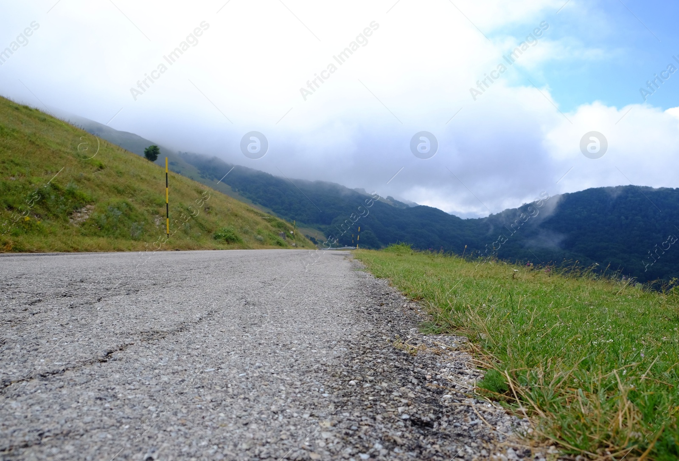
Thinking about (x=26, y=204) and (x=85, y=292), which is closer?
(x=85, y=292)

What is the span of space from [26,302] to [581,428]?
4.58 m

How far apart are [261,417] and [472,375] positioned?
1423mm

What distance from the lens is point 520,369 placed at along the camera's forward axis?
6.64ft

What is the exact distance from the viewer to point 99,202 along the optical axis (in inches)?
661

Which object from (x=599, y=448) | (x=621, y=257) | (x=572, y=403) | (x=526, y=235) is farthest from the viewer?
(x=526, y=235)

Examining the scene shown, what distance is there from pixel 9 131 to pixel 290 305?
72.3ft

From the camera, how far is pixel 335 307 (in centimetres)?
429

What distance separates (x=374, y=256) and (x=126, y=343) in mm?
14284

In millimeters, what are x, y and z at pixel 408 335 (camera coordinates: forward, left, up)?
(3229, -657, -988)

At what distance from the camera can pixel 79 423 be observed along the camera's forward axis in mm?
1442

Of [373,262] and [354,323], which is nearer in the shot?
[354,323]

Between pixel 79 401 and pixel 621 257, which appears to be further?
pixel 621 257

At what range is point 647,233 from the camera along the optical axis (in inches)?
2579

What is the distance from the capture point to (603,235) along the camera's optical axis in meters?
66.0

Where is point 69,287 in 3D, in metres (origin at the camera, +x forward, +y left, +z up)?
(4.27, 3.38, -0.71)

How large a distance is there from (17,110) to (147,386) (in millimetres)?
32115

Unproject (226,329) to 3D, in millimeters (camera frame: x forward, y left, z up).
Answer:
(3055, 1009, -882)

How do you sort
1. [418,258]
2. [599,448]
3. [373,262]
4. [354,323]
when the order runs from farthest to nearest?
[418,258] → [373,262] → [354,323] → [599,448]

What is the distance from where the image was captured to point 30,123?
22547mm

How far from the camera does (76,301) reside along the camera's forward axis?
3.62 metres

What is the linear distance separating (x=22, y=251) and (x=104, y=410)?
36.4 ft

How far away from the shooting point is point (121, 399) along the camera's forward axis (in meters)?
1.68
